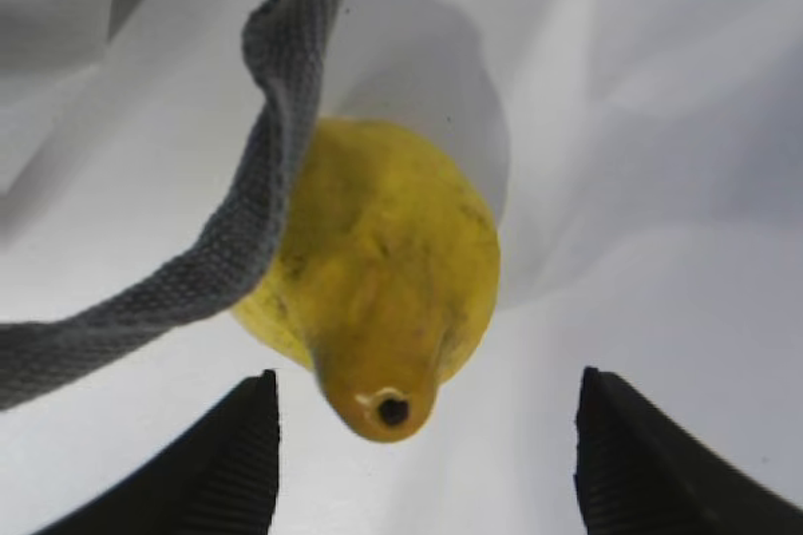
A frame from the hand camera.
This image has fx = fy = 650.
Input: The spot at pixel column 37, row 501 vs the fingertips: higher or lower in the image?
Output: lower
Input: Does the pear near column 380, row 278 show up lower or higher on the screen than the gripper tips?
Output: higher
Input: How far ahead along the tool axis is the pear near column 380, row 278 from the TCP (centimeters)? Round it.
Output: 2 cm
